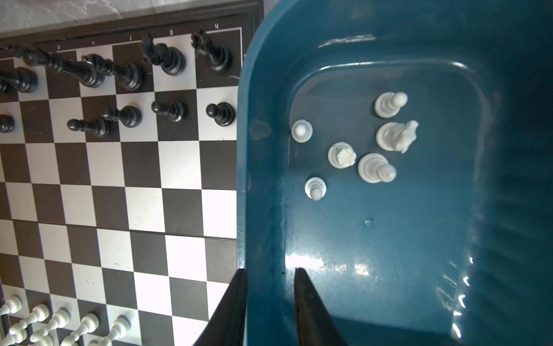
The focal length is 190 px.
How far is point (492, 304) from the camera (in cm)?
12.5
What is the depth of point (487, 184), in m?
0.127
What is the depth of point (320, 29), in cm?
10.5
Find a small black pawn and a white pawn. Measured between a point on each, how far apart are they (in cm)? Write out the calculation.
Small black pawn: pixel (221, 112), depth ≈ 12.6 cm
White pawn: pixel (390, 101), depth ≈ 12.2 cm
Offset in the image plane ≈ 10.7 cm
Depth offset = 12.6 - 12.2 = 0.4 cm
Total distance = √(offset in the image plane² + depth offset²) = √(10.7² + 0.4²) = 10.7 cm
